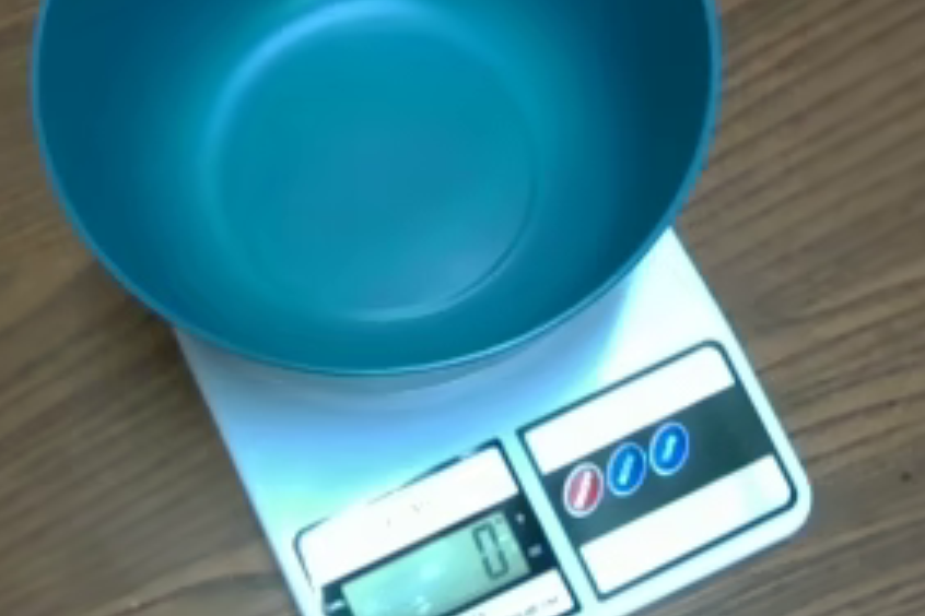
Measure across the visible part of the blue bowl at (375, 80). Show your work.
Real size ≈ 16.2 cm
Edge pixels: (37, 114), (713, 114)
Size in the image = 713 - 37 = 676 px
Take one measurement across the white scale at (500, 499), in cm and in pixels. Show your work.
Real size ≈ 15.2 cm
Edge pixels: (270, 542), (731, 327)
Size in the image = √((731 - 270)² + (542 - 327)²) = 509 px
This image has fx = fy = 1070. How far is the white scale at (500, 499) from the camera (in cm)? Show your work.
Depth = focal length · real size / size in the image = 1070 · 15.2 / 509 = 32.0 cm
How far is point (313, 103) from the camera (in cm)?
32.2
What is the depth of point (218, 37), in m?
0.313
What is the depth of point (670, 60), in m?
0.273
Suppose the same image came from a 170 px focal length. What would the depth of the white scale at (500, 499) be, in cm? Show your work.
Depth = focal length · real size / size in the image = 170 · 15.2 / 509 = 5.1 cm
